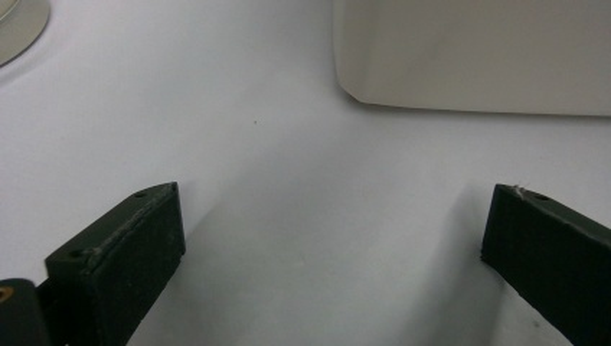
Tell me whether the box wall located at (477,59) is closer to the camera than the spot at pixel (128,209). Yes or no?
no
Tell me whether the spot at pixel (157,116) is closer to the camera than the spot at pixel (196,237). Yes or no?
no
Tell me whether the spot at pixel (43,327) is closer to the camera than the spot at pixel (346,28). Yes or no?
yes
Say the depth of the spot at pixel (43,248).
9.8 cm
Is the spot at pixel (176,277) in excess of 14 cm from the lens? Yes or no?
no
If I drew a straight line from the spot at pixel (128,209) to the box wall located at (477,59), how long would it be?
10.9 cm
